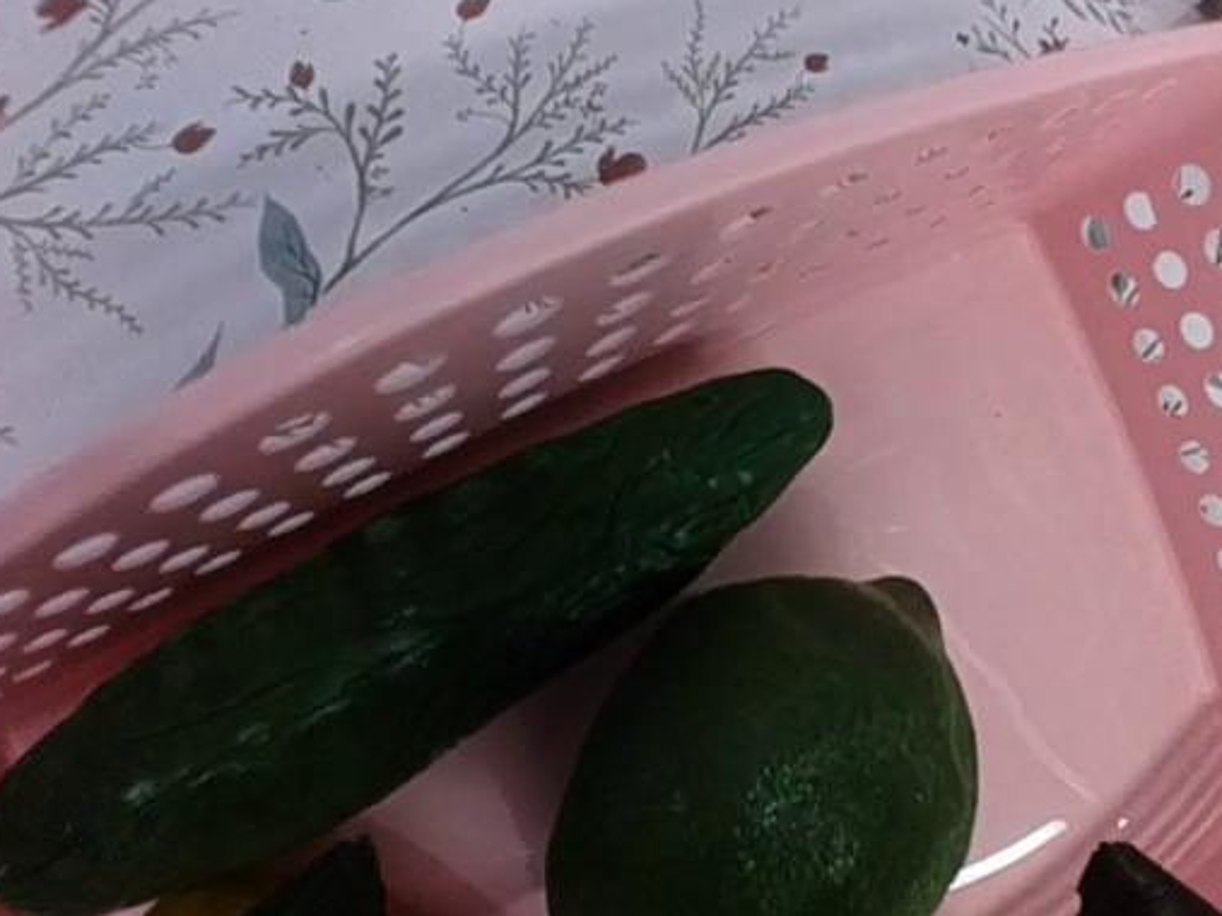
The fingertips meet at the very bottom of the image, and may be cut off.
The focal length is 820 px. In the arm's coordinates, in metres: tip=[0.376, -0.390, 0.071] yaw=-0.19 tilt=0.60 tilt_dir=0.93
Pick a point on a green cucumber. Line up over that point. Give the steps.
Green cucumber: pixel (403, 642)
Where the gripper would land: (716, 876)
Offset right in the picture ≈ -0.041 m
Offset up in the picture ≈ 0.030 m
Picture right, in the arm's axes = (cos(yaw), sin(yaw)) = (cos(-0.19), sin(-0.19)) = (0.982, -0.189)
Picture up, in the arm's axes = (-sin(yaw), cos(yaw)) = (0.189, 0.982)
Move = offset right × picture right + offset up × picture up = -0.041 × (0.982, -0.189) + 0.030 × (0.189, 0.982) = (-0.035, 0.037) m
Goal = tip + move = (0.376, -0.390) + (-0.035, 0.037) = (0.341, -0.353) m
Length of the move = √((-0.035)² + 0.037²) = 0.051 m
Lined up already (within 0.02 m)? 0.051 ≥ 0.02, so no
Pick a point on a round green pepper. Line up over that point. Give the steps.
Round green pepper: pixel (762, 796)
Where the gripper would land: (716, 876)
Offset right in the picture ≈ 0.006 m
Offset up in the picture ≈ 0.011 m
Picture right, in the arm's axes = (cos(yaw), sin(yaw)) = (cos(-0.19), sin(-0.19)) = (0.982, -0.189)
Picture up, in the arm's axes = (-sin(yaw), cos(yaw)) = (0.189, 0.982)
Move = offset right × picture right + offset up × picture up = 0.006 × (0.982, -0.189) + 0.011 × (0.189, 0.982) = (0.008, 0.010) m
Goal = tip + move = (0.376, -0.390) + (0.008, 0.010) = (0.384, -0.380) m
Length of the move = √(0.008² + 0.010²) = 0.013 m
Lined up already (within 0.02 m)? 0.013 < 0.02, so yes
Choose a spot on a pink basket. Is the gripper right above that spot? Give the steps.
Pink basket: pixel (1220, 521)
Where the gripper would land: (716, 876)
Offset right in the picture ≈ 0.138 m
Offset up in the picture ≈ 0.049 m
Picture right, in the arm's axes = (cos(yaw), sin(yaw)) = (cos(-0.19), sin(-0.19)) = (0.982, -0.189)
Picture up, in the arm's axes = (-sin(yaw), cos(yaw)) = (0.189, 0.982)
Move = offset right × picture right + offset up × picture up = 0.138 × (0.982, -0.189) + 0.049 × (0.189, 0.982) = (0.145, 0.022) m
Goal = tip + move = (0.376, -0.390) + (0.145, 0.022) = (0.521, -0.368) m
Length of the move = √(0.145² + 0.022²) = 0.147 m
Lined up (within 0.02 m)? 0.147 ≥ 0.02, so no
